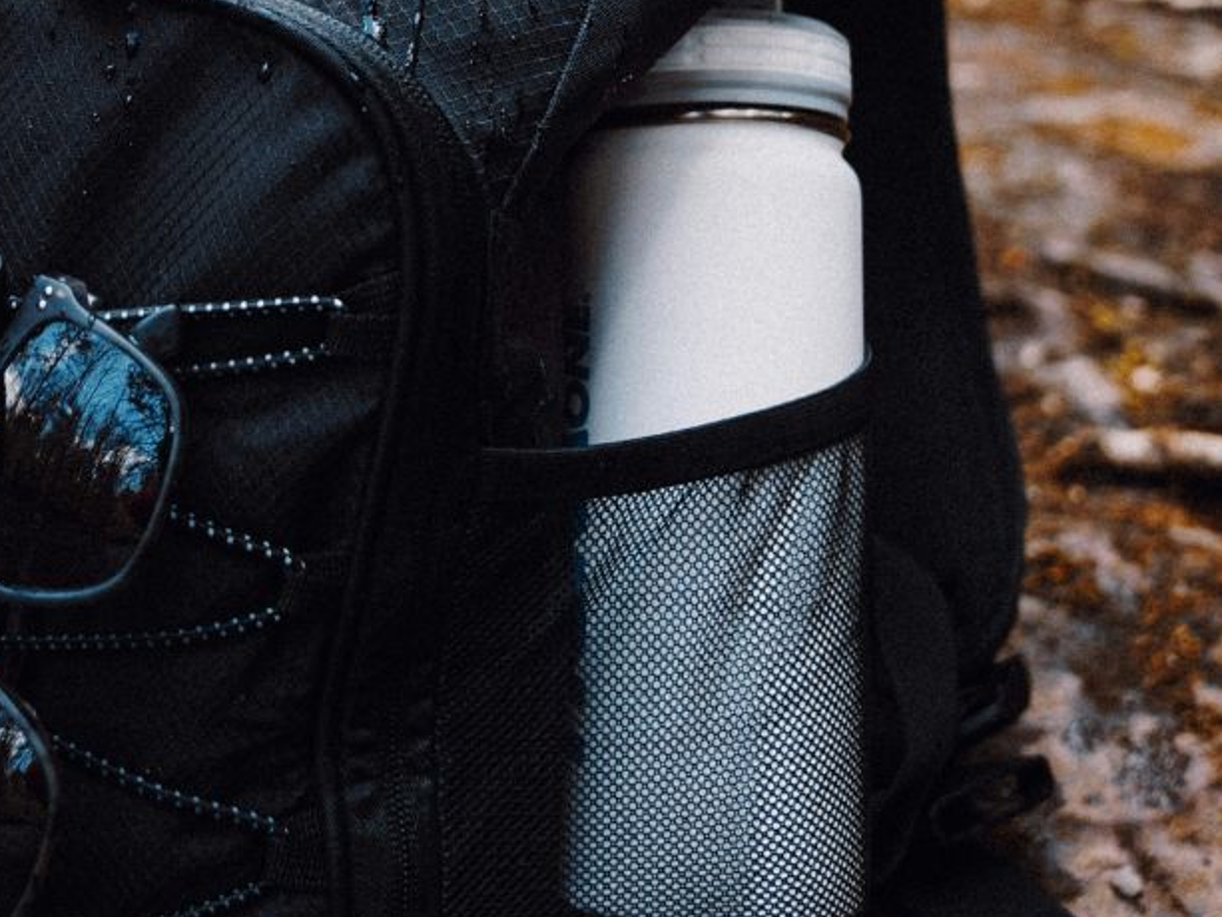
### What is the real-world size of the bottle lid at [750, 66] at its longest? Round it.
6 centimeters

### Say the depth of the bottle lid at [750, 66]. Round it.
66 centimeters

